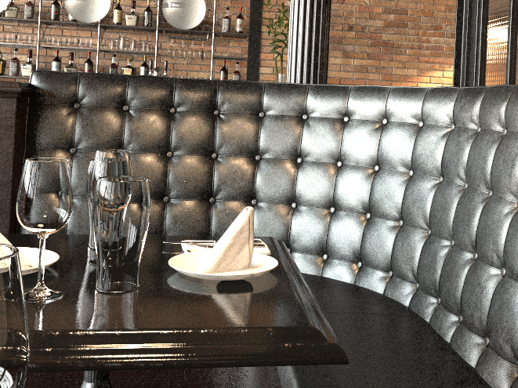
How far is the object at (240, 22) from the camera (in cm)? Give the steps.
Edge pixels: (240, 7), (239, 33)
Actual size ≈ 27.5 cm
Size in the image = √((240 − 239)² + (33 − 7)²) = 26 px
Focal length ≈ 690 px
Depth = focal length × actual size ÷ size in the image = 690 × 27.5 ÷ 26 = 729.8 cm
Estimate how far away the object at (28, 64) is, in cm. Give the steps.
Edge pixels: (32, 51), (21, 75)
Actual size ≈ 26.4 cm
Size in the image = √((32 − 21)² + (75 − 51)²) = 26 px
Depth = focal length × actual size ÷ size in the image = 690 × 26.4 ÷ 26 = 700.6 cm
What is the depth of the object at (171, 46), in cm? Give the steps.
Edge pixels: (171, 36), (171, 58)
Actual size ≈ 22.6 cm
Size in the image = 58 − 36 = 22 px
Depth = focal length × actual size ÷ size in the image = 690 × 22.6 ÷ 22 = 708.8 cm
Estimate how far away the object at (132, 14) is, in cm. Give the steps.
Edge pixels: (133, 0), (133, 26)
Actual size ≈ 27.9 cm
Size in the image = 26 − 0 = 26 px
Depth = focal length × actual size ÷ size in the image = 690 × 27.9 ÷ 26 = 740.4 cm
